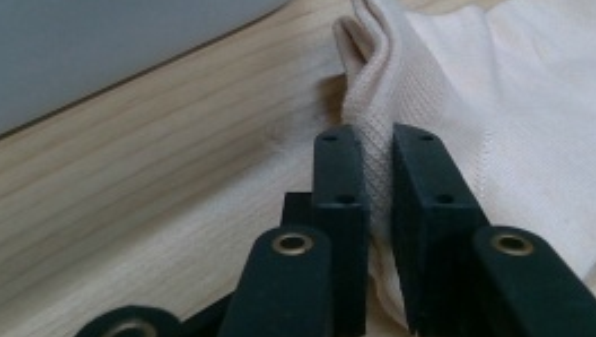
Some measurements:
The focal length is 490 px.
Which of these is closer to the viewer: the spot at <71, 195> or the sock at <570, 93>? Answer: the spot at <71, 195>
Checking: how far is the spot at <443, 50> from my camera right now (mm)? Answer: ~144 millimetres
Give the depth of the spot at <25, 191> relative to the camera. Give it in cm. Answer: ~12.5 centimetres
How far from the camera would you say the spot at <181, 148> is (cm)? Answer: ~13.6 centimetres
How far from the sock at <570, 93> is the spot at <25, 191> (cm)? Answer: ~15.7 centimetres
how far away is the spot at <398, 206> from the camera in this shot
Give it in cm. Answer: ~9.1 centimetres
